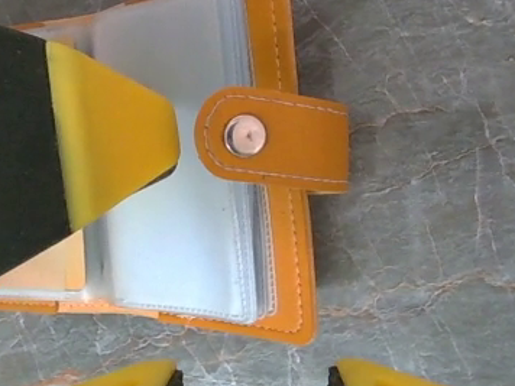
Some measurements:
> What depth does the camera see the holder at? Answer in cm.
15.6 cm.
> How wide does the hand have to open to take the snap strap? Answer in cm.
2.3 cm.
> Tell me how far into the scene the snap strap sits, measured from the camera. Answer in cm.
13.6 cm.
